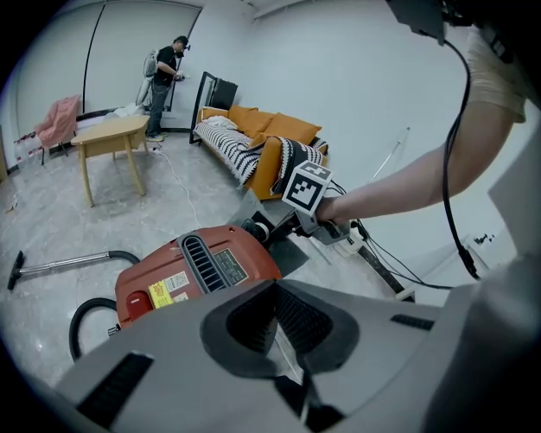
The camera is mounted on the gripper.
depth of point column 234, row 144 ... 912 mm
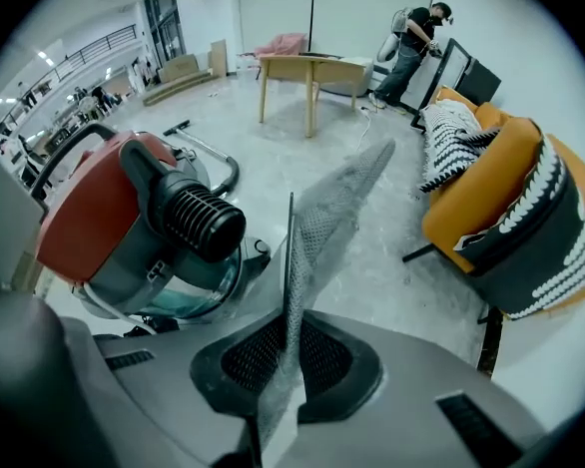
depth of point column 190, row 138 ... 847 mm
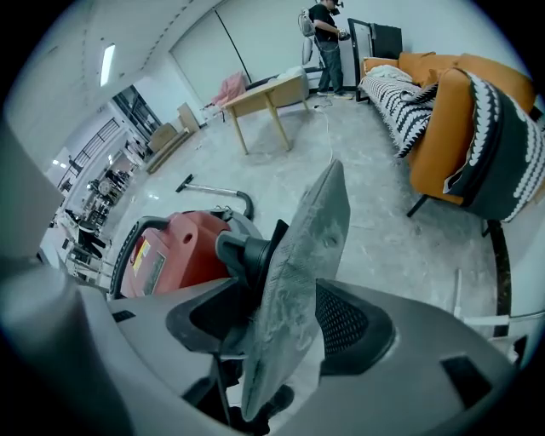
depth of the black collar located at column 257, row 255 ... 127 mm
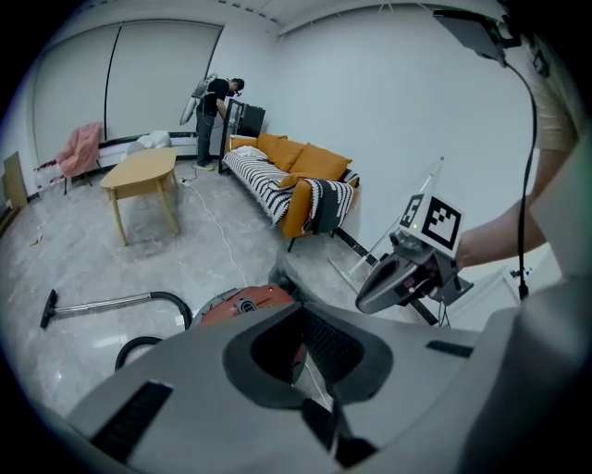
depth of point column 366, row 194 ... 1157 mm
